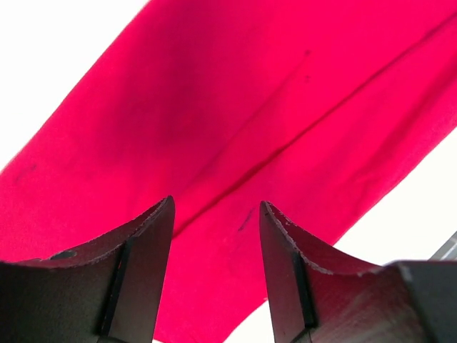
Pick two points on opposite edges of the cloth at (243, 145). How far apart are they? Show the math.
Actual size ≈ 22.5 cm
Opposite edges: (126, 28), (338, 239)
Size in the image = sqrt((338 - 126)^2 + (239 - 28)^2) = 299 px
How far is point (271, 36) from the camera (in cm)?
17.8
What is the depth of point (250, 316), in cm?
26.3
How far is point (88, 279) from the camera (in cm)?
6.0
